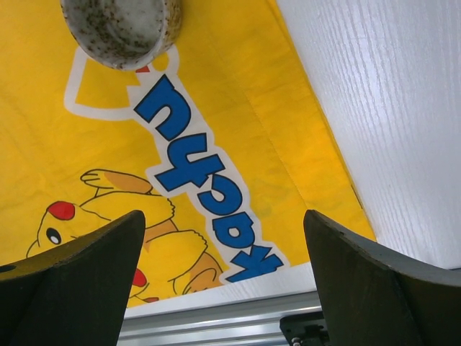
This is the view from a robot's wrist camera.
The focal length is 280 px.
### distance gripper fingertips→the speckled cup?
16.2 centimetres

